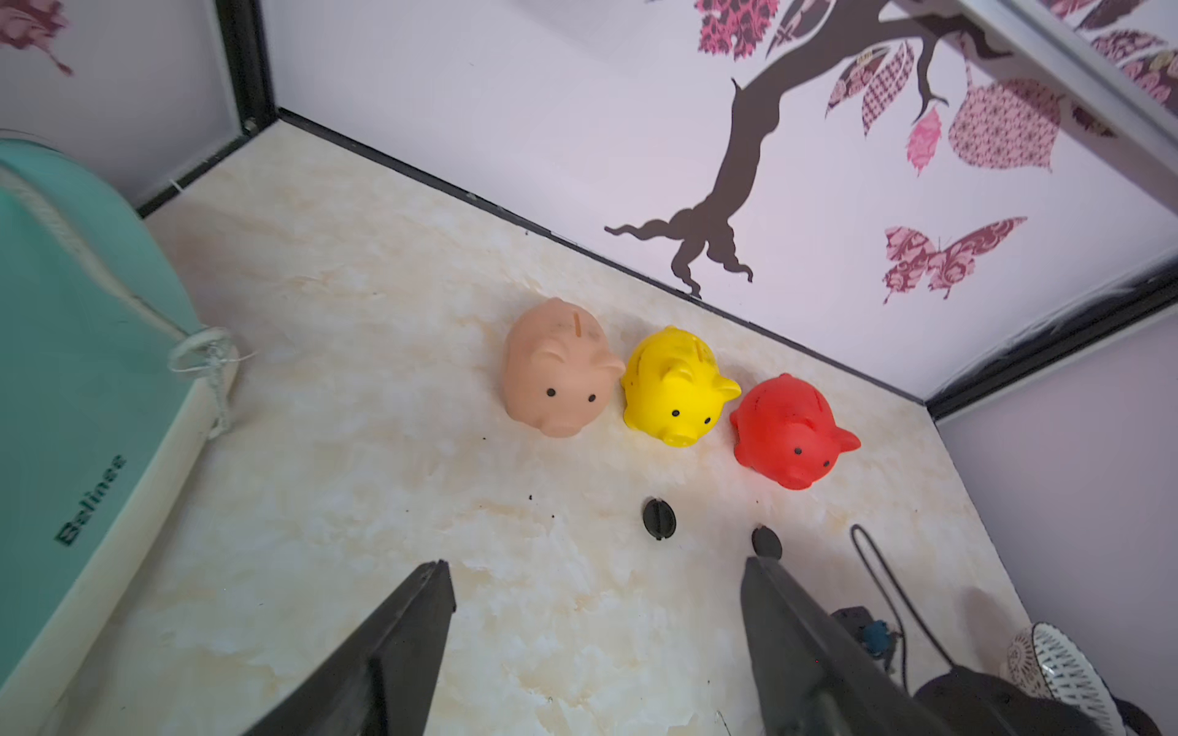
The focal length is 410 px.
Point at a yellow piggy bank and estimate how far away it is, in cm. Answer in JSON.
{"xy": [677, 389], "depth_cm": 39.3}
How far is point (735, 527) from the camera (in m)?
0.443
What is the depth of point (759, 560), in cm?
9.2
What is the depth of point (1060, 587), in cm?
60.5
